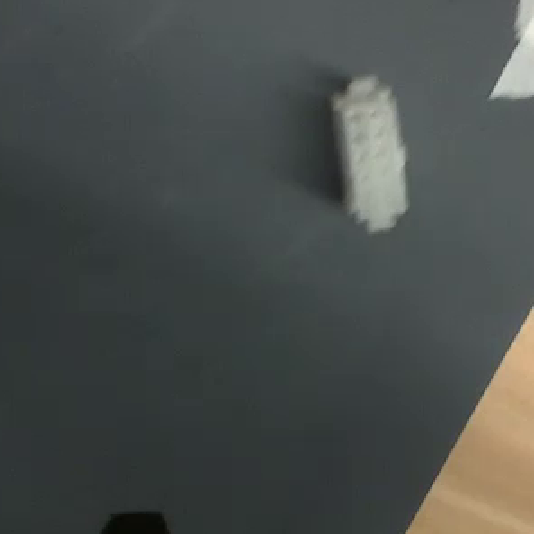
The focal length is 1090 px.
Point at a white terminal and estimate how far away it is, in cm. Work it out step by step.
Pixel: (373, 150)
Endpoints: (362, 77), (381, 231)
Size in the image = √((381 − 362)² + (231 − 77)²) = 155 px
Physical size ≈ 3.2 cm
Depth = focal length × physical size ÷ size in the image = 1090 × 3.2 ÷ 155 = 22.5 cm
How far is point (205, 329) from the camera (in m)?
0.251
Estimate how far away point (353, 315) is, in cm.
25.4
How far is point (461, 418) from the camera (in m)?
0.264
